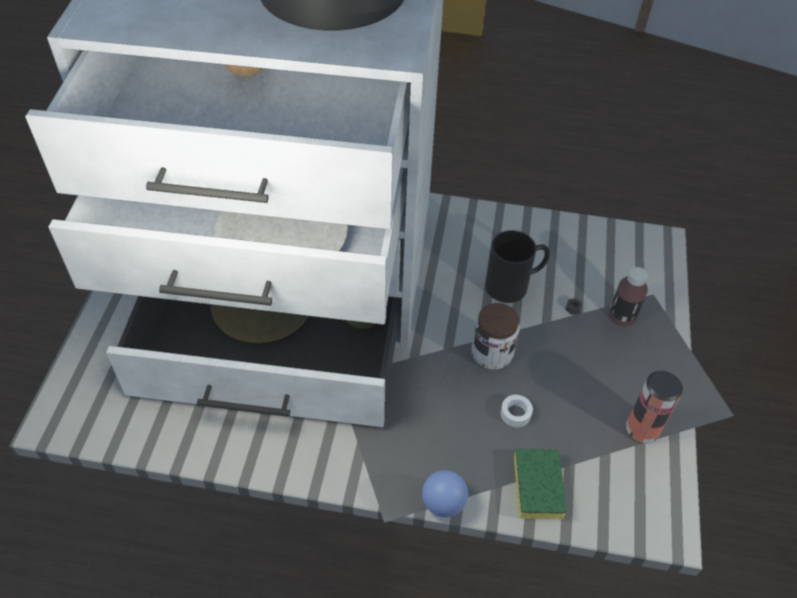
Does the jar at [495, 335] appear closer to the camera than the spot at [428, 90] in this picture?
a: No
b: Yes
a: No
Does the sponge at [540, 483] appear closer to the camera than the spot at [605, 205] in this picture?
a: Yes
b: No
a: Yes
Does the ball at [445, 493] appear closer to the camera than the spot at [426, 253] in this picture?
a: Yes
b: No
a: Yes
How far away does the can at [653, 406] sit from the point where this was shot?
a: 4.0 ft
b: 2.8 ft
a: 4.0 ft
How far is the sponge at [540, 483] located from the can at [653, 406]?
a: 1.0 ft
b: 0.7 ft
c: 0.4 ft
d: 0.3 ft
b: 0.7 ft
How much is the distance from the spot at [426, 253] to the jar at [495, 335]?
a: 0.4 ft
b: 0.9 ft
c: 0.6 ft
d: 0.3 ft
b: 0.9 ft
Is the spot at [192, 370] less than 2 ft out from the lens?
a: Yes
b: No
b: No
